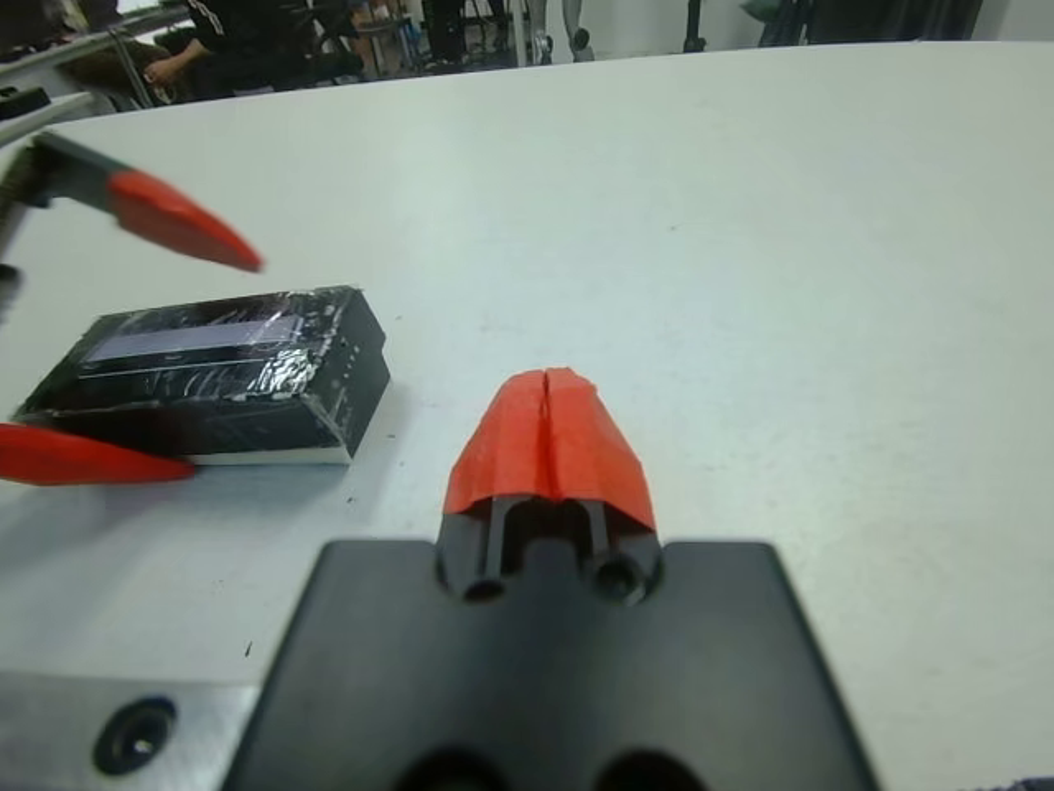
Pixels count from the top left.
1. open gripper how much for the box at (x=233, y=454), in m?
About 0.054 m.
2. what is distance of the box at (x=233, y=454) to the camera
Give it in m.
About 0.149 m.
